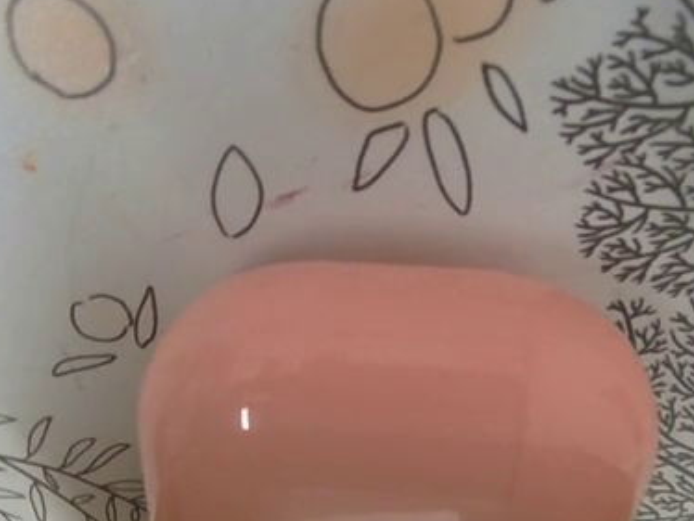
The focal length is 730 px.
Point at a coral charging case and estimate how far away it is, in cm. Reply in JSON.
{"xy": [398, 457], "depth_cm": 5.8}
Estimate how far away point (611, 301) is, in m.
0.072
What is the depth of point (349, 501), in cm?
6.0
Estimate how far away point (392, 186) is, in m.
0.063
